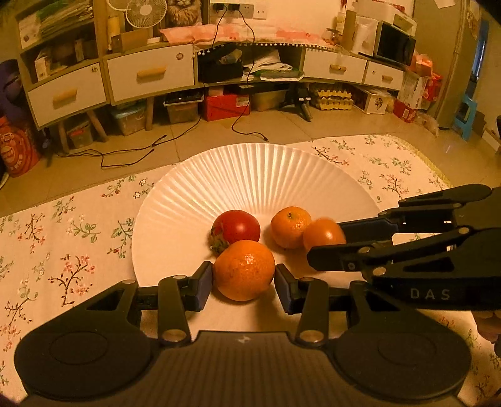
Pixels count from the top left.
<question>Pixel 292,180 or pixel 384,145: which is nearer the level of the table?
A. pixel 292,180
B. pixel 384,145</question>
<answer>B</answer>
